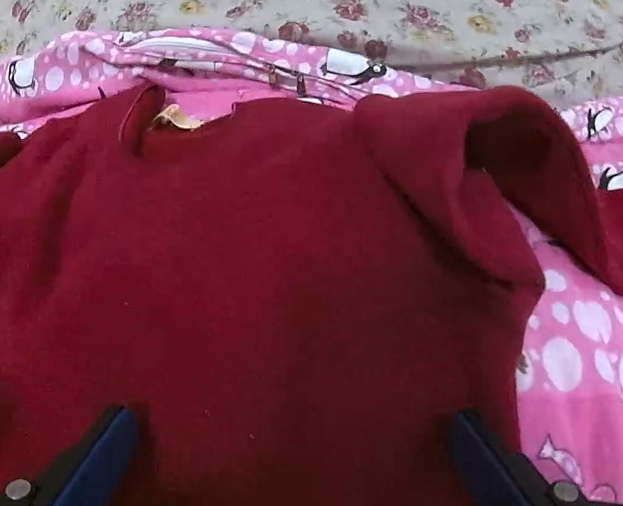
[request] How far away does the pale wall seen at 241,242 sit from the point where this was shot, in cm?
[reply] The camera can't see the pale wall from here.
[request] Compare the depth of point 148,152 and the dark red long-sleeved sweater seen at 215,282. Which is farther?
[reply] Point 148,152, I'd say.
